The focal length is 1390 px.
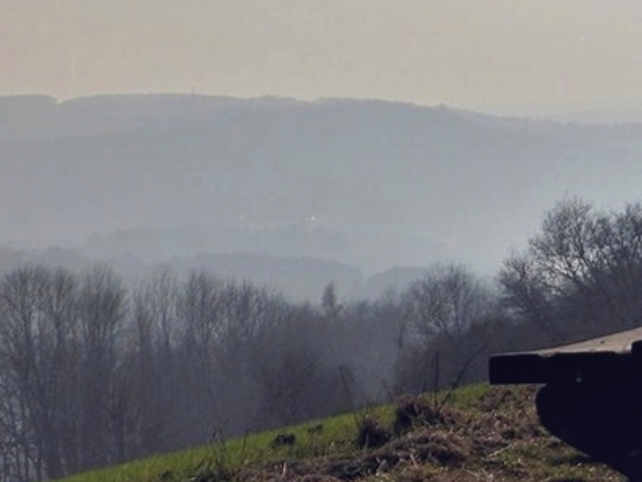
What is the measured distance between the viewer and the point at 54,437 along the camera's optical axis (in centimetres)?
7098

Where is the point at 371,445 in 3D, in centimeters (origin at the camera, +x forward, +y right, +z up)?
(830, 31, -120)

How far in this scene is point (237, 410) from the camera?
71914 mm

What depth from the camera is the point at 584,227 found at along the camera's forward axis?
970 inches

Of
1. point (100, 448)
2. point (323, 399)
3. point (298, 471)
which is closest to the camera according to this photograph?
point (298, 471)

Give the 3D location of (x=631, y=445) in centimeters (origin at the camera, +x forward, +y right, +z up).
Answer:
(553, 125, -83)

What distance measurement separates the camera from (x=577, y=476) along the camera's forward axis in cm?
698

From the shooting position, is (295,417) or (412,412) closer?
(412,412)

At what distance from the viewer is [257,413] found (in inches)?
1828

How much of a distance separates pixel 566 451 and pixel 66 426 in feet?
212

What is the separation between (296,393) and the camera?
43.4m

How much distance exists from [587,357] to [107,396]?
67794mm

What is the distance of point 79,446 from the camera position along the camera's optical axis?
230ft

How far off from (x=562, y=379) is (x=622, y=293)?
1869cm

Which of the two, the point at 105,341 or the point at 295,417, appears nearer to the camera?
the point at 295,417

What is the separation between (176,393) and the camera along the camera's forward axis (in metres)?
78.8

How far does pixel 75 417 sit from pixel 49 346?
5289 millimetres

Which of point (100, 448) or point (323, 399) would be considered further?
point (100, 448)

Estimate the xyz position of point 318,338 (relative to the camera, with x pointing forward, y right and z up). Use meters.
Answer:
(79.05, -0.06, -5.47)

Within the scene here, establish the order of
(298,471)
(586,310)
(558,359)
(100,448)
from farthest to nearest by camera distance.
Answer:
1. (100,448)
2. (586,310)
3. (298,471)
4. (558,359)

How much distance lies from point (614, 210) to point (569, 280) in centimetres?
347

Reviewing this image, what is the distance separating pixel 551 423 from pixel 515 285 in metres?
20.3

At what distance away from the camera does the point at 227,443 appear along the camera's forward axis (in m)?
10.7
